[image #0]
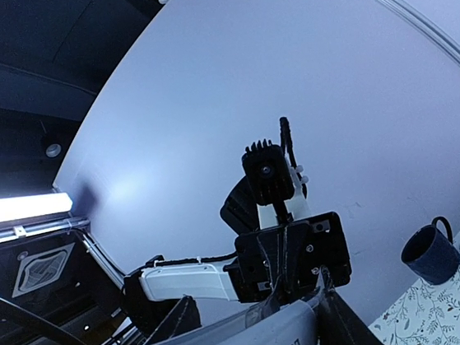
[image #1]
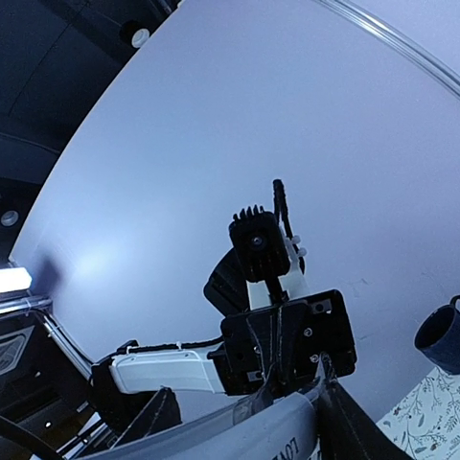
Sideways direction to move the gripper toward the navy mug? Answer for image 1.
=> right
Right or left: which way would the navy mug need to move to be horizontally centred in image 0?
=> left
